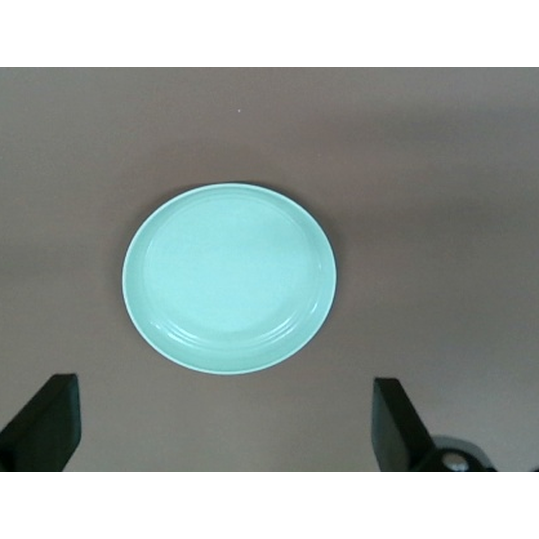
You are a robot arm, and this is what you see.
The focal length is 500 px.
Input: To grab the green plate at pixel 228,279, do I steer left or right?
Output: left
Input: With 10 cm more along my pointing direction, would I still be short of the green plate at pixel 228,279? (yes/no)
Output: yes
